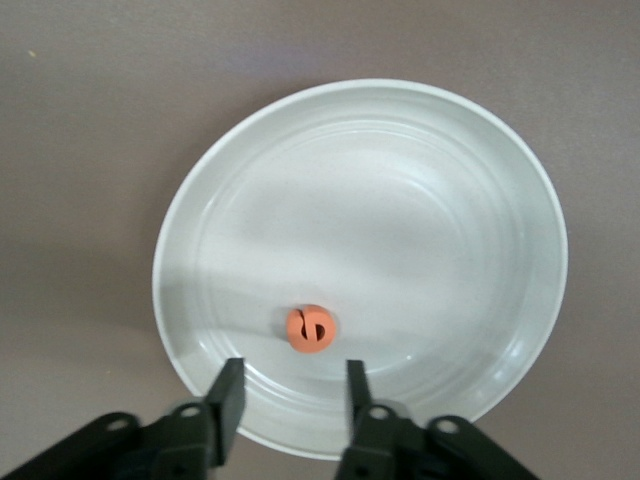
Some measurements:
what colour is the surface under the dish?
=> Greyish brown
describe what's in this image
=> A wrist-camera view looks down on a round white plate holding one small orange object, with two black gripper fingers at the bottom edge and a plain greyish-brown surface underneath.
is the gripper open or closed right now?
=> The gripper is open, with a wide gap between its two fingers.
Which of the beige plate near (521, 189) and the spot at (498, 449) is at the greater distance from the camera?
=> The beige plate near (521, 189).
